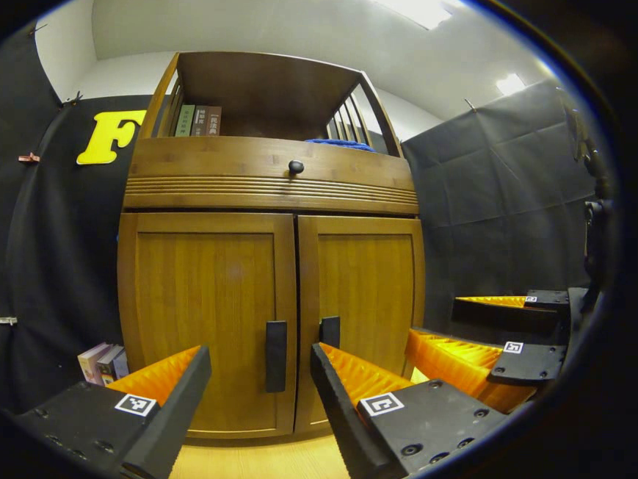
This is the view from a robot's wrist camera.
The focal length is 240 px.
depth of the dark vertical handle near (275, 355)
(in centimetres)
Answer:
Estimated at 29.9 centimetres.
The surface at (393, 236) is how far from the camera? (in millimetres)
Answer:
Approximately 442 millimetres.
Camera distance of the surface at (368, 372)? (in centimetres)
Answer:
It's about 10.3 centimetres away.
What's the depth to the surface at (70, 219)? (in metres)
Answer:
Somewhere near 0.455 metres.
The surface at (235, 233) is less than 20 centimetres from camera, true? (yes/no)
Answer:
No
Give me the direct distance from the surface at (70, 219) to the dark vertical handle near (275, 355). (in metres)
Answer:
~0.836 metres
